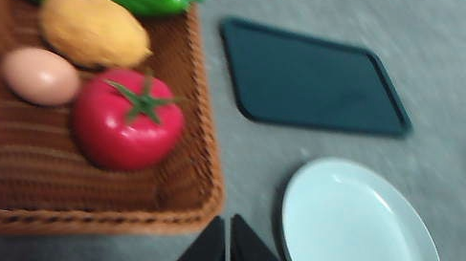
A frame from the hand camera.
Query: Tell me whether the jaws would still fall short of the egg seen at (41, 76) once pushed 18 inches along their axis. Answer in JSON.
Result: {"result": false}
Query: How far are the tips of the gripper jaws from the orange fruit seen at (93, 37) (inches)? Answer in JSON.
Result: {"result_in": 11.2}
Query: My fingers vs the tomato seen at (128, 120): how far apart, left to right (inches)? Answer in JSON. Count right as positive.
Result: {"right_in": -2.9}
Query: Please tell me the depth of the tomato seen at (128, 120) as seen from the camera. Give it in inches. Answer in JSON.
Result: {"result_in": 12.2}
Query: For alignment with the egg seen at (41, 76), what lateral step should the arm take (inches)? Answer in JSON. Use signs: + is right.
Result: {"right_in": -5.7}
